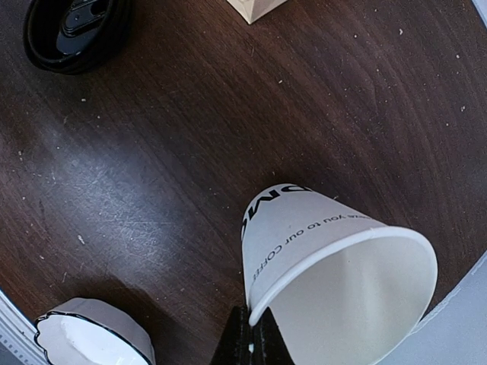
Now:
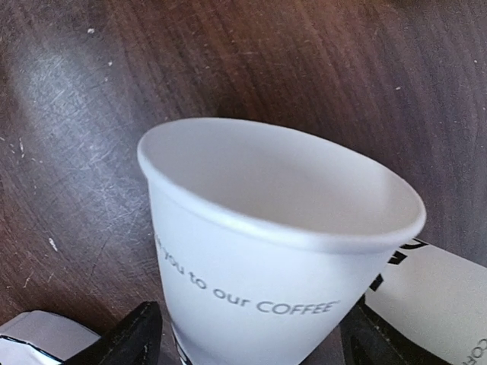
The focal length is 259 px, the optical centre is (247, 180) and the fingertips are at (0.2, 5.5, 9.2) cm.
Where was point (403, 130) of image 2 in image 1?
[294, 109]
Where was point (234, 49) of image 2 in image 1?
[164, 92]
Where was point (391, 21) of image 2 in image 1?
[264, 37]
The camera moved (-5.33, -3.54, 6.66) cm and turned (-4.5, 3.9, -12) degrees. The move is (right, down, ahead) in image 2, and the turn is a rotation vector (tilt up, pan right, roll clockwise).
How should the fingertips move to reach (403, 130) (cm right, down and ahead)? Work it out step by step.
Match in image 1: (294, 109)
Lens distortion: too large to triangulate
Estimated depth ≈ 12.7 cm
Right of the camera ≈ 8.9 cm
Down from the camera ≈ -2.9 cm
From the fingertips = (right, down, depth) - fingertips = (8.9, -2.9, 12.7) - (0.2, 5.5, 9.2) = (8.7, -8.4, 3.5) cm
Between the fingers? no
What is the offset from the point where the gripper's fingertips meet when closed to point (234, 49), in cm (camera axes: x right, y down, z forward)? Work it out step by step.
Match in image 1: (164, 92)
Lens distortion: too large to triangulate
Estimated depth ≈ 10.7 cm
Right of the camera ≈ -0.6 cm
Down from the camera ≈ -5.9 cm
From the fingertips = (right, down, depth) - fingertips = (-0.6, -5.9, 10.7) - (0.2, 5.5, 9.2) = (-0.8, -11.4, 1.5) cm
Between the fingers? no
